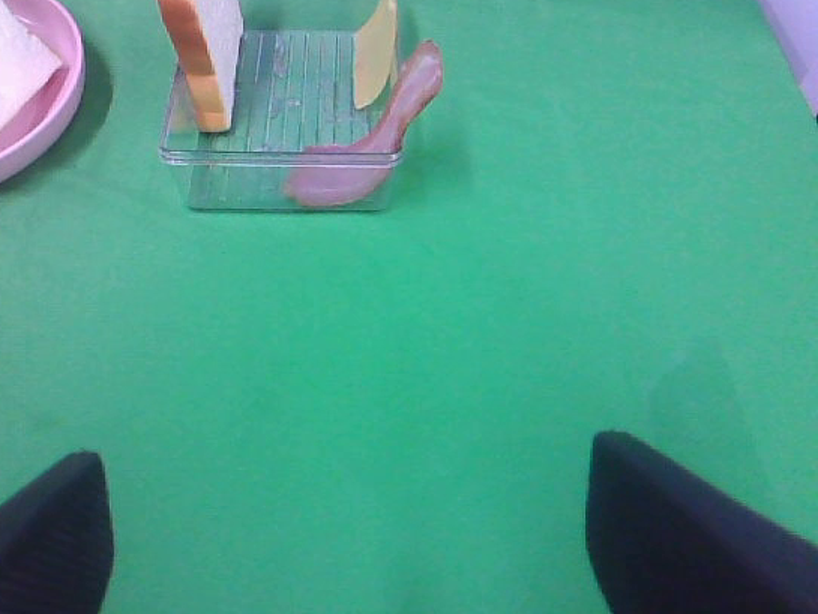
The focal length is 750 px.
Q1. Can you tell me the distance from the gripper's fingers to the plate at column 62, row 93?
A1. 43.2 cm

